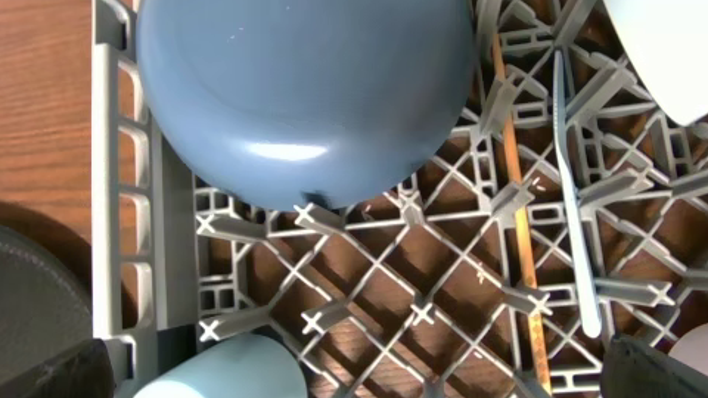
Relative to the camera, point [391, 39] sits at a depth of 238 mm.
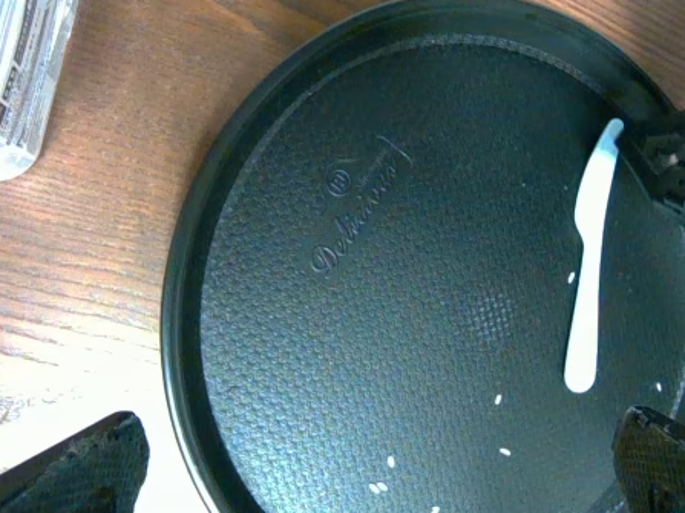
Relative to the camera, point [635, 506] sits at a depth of 85 mm.
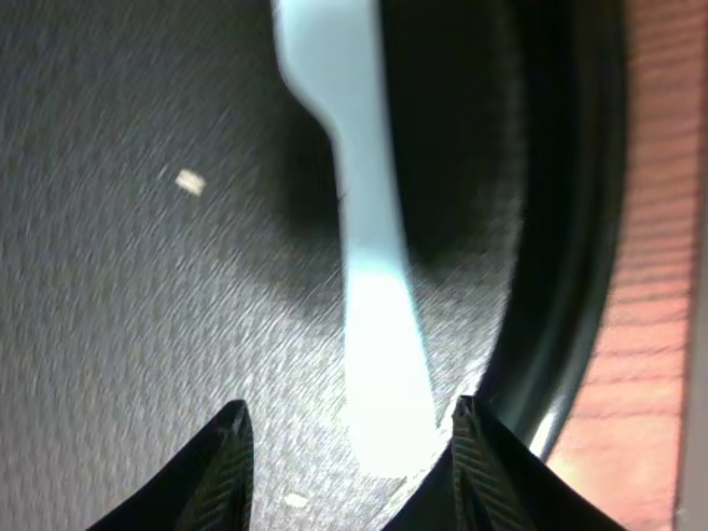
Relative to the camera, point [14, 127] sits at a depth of 122 mm.
